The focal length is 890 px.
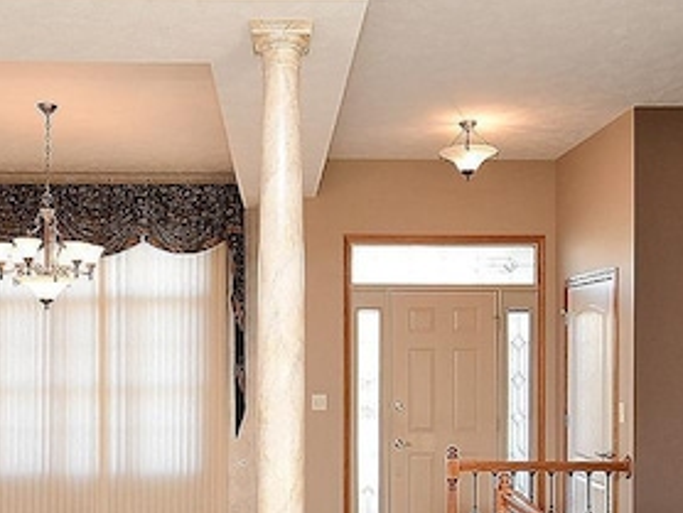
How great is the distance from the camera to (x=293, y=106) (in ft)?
10.6

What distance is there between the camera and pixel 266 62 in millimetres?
3249

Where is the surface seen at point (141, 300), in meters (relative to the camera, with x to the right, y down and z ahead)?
(-1.67, 0.37, 7.26)

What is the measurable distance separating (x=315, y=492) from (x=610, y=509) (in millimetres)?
2168

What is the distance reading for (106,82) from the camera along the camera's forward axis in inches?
189

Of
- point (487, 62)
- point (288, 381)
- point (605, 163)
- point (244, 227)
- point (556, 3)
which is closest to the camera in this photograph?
point (288, 381)

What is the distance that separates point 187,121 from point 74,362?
2615mm

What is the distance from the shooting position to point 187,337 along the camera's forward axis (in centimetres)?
726

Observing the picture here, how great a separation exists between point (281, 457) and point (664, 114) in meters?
3.72

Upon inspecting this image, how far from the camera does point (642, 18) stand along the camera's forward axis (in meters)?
4.18

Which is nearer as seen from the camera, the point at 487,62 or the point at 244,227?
the point at 487,62

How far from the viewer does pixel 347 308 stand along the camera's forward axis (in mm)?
6882

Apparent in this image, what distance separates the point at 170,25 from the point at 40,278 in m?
2.81

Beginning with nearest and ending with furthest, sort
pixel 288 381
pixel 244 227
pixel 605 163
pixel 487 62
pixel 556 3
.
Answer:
1. pixel 288 381
2. pixel 556 3
3. pixel 487 62
4. pixel 605 163
5. pixel 244 227

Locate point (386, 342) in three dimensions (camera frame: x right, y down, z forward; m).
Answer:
(0.34, 0.68, 6.92)

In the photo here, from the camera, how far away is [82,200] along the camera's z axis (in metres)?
7.20

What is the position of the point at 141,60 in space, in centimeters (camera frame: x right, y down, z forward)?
(-80, -77, 355)

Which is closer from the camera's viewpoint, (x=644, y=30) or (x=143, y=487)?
(x=644, y=30)

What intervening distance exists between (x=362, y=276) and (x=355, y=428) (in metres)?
1.19

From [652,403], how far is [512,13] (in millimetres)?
2716

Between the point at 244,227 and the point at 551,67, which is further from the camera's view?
the point at 244,227

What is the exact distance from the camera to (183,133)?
5.96 metres

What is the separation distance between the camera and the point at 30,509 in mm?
7015
